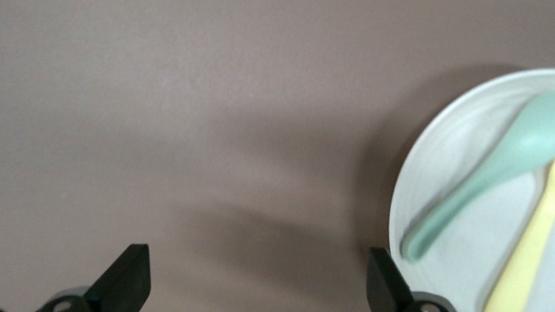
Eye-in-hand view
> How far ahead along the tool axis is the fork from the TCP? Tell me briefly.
The fork: 0.084 metres.
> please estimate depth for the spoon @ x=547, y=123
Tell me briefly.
Its depth is about 0.234 metres.
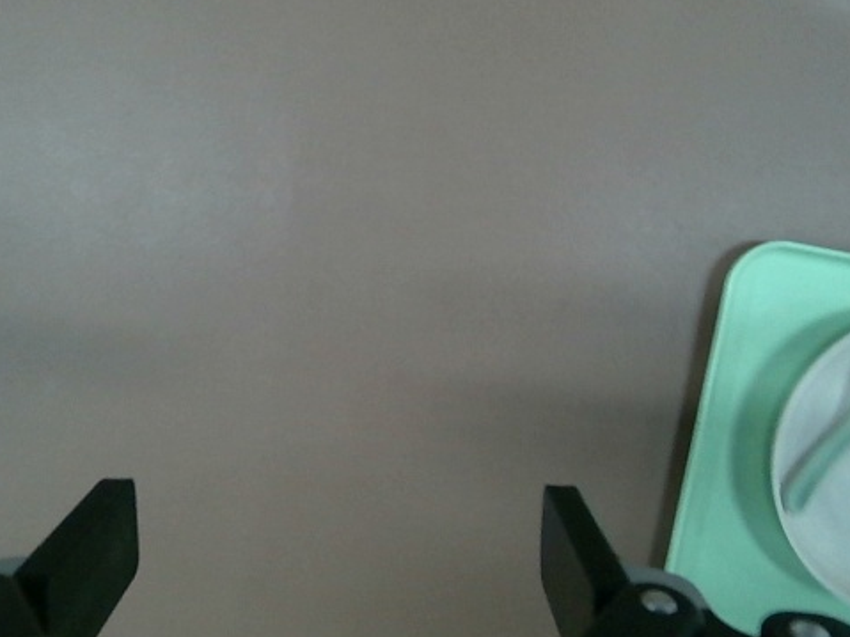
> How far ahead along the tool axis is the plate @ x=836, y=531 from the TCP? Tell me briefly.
The plate @ x=836, y=531: 0.276 metres.
